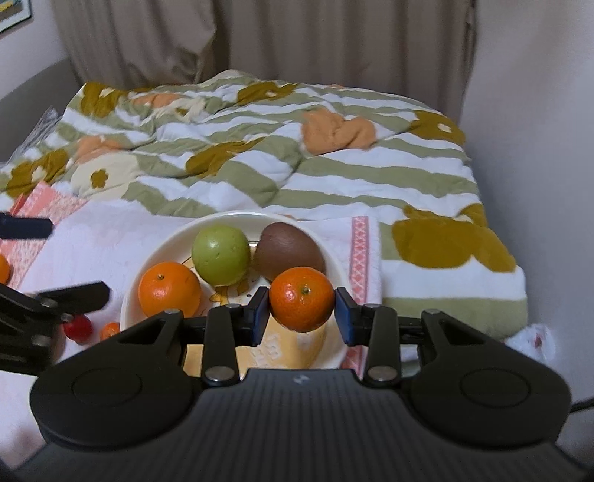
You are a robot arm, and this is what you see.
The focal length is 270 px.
Query: I'm trying to figure out how much farther back point 394,292 is than the plate at 178,241. Any idea? [inches]
Result: about 5 inches
Query: Quick one: depth of the orange at 301,299? [inches]
Result: about 5 inches
Query: Which is the more faraway one, point 141,330 or point 358,146?
Result: point 358,146
Query: depth from camera for point 323,60
[inches]
Result: about 43 inches
Query: How much distance separates the camera from point 309,385? [inches]
Result: about 2 inches
Query: i need the depth for point 253,37
[inches]
Result: about 41 inches
